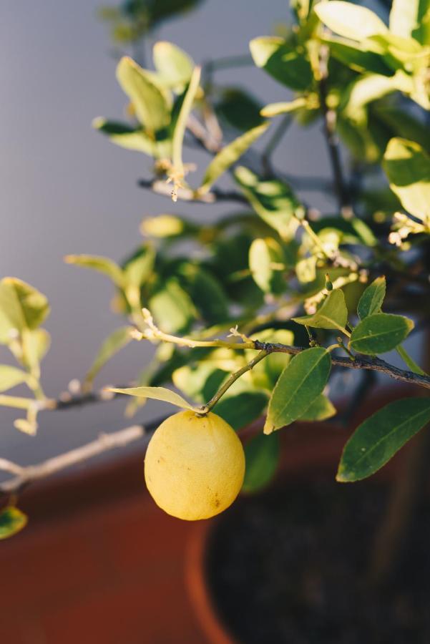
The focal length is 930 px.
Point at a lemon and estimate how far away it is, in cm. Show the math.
Location: (194, 466)
Edge pixels: (189, 520), (197, 416)
Apparent size = sqrt((197 - 189)^2 + (520 - 416)^2) = 104 px
Physical size: about 5.8 cm
Depth = focal length * physical size / apparent size = 930 * 5.8 / 104 = 51.9 cm
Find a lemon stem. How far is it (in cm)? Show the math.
Location: (232, 381)
Edge pixels: (199, 414), (265, 350)
Apparent size = sqrt((265 - 199)^2 + (414 - 350)^2) = 92 px
Physical size: about 5.0 cm
Depth = focal length * physical size / apparent size = 930 * 5.0 / 92 = 50.5 cm
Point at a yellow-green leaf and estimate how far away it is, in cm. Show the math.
Location: (157, 395)
Edge pixels: (109, 389), (194, 408)
Apparent size = sqrt((194 - 109)^2 + (408 - 389)^2) = 87 px
Physical size: about 4.5 cm
Depth = focal length * physical size / apparent size = 930 * 4.5 / 87 = 48.1 cm
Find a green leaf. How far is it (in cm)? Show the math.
Location: (184, 119)
Edge pixels: (175, 169), (196, 67)
Apparent size = sqrt((196 - 175)^2 + (169 - 67)^2) = 104 px
Physical size: about 7.7 cm
Depth = focal length * physical size / apparent size = 930 * 7.7 / 104 = 68.9 cm
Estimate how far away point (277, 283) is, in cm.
73.7
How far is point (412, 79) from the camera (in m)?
0.619
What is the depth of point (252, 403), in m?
0.661
